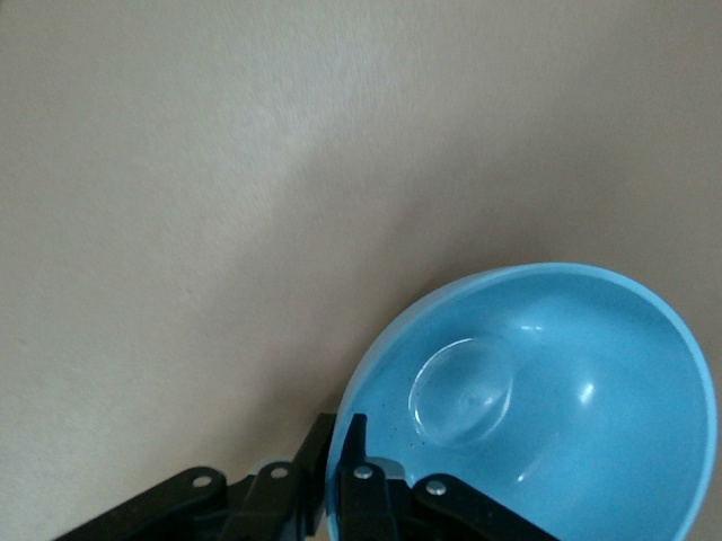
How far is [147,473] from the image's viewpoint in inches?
7.77

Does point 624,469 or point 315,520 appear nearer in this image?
point 315,520

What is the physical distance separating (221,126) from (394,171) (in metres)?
0.069

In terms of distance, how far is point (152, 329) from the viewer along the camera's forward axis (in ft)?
0.604

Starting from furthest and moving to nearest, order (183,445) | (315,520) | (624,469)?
(183,445) → (624,469) → (315,520)

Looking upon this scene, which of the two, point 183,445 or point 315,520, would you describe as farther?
point 183,445

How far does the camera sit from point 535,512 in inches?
6.98

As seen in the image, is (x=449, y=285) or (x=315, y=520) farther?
(x=449, y=285)

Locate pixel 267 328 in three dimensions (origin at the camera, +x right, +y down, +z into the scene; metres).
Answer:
(-0.041, 0.023, 0.186)

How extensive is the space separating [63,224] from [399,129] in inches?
5.51

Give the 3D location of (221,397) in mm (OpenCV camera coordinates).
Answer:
(-63, 54, 191)

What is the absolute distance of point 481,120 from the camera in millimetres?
172

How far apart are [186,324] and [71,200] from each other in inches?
2.61

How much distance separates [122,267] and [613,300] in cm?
18.6

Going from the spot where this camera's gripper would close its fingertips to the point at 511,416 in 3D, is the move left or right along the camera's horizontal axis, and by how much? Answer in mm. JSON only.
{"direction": "right", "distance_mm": 72}

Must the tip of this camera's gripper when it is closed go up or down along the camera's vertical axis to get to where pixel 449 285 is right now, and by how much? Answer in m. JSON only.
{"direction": "up", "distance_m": 0.058}

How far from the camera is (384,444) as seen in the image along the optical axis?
17.1 cm

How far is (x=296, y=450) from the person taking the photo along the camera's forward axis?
7.78 inches

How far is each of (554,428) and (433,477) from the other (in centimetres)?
9.0

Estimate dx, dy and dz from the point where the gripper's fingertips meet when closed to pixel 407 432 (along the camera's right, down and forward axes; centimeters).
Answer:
(2.8, 0.1, 1.2)

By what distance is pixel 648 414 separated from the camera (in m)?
0.160

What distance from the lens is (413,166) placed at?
174 mm

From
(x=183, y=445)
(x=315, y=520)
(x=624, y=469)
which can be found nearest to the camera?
(x=315, y=520)

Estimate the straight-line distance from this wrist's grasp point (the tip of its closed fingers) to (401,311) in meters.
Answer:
0.058

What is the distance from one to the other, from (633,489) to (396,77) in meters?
0.181

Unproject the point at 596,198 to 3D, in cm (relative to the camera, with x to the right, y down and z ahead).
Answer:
(9.6, -3.2, 18.0)

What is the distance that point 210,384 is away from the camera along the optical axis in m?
0.190
